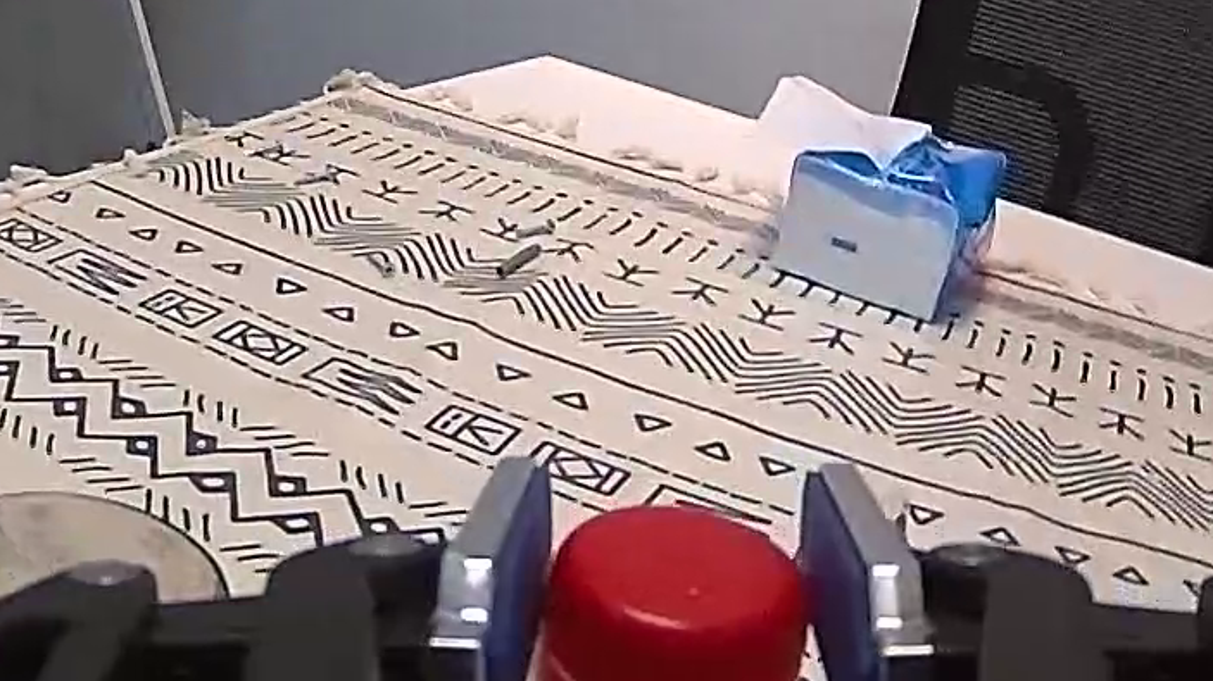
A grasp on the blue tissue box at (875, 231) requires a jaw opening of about 0.112 metres.
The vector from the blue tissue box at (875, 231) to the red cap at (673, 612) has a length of 0.585 metres.
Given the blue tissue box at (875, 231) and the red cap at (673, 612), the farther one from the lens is the blue tissue box.
